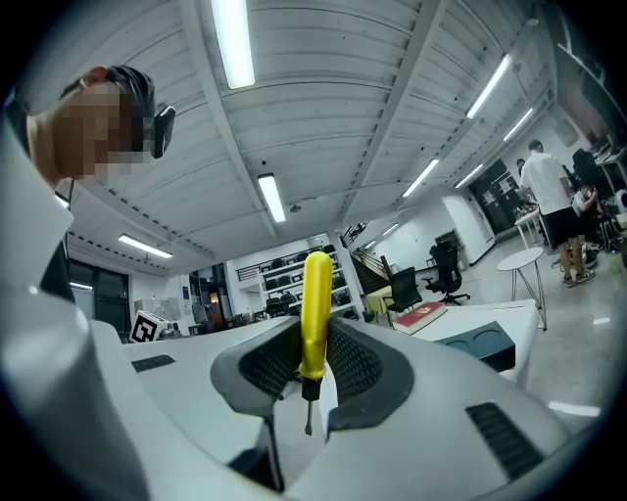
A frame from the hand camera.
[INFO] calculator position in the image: not visible
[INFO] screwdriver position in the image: column 315, row 303
